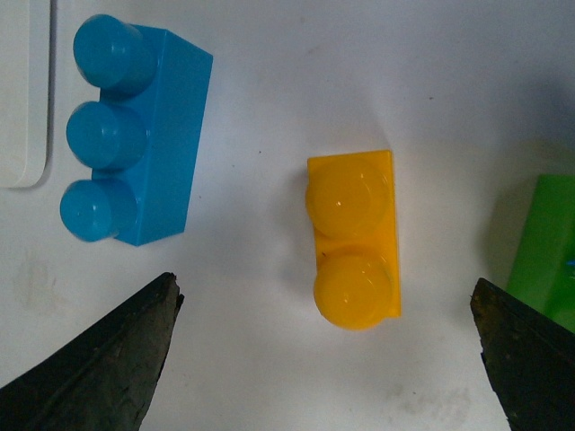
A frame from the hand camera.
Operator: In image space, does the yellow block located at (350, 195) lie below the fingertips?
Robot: No
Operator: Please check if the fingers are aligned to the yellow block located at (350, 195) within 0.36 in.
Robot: No
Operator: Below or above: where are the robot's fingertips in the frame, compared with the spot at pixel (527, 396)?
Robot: Above
